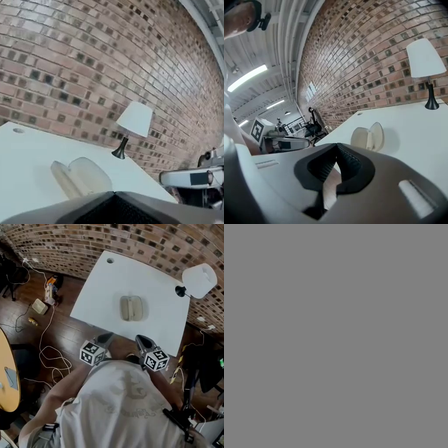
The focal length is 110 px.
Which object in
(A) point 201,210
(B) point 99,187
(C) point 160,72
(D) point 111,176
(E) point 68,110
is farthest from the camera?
(C) point 160,72

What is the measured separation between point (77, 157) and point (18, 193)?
12.11 inches

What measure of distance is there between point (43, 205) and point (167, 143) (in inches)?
44.42

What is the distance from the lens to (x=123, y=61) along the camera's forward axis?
726mm

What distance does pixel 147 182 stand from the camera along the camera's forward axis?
1.556 ft

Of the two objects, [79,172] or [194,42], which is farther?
[194,42]

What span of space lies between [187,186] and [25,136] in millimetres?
596

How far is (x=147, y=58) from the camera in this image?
79.4 cm

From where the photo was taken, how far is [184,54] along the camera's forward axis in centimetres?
95.3

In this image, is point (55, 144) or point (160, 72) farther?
point (160, 72)

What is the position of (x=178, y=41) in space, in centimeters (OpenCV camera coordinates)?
(60.2, -66.7, 90.6)

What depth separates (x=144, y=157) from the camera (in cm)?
93.9

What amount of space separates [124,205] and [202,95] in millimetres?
1565

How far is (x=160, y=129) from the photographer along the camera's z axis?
96.1 cm

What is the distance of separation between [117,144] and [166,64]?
2.487 feet

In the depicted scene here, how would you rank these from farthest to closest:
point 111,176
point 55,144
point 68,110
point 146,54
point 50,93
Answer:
point 146,54, point 68,110, point 50,93, point 55,144, point 111,176

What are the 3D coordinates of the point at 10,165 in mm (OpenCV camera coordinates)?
(-291, 142, 231)

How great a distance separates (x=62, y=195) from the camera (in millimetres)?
223

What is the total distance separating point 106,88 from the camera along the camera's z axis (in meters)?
0.71

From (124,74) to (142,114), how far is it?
29.7cm

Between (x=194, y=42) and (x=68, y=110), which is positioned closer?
(x=68, y=110)

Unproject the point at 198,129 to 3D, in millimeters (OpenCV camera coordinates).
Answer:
(1155, 197, 1282)

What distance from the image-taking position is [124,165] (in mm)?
590
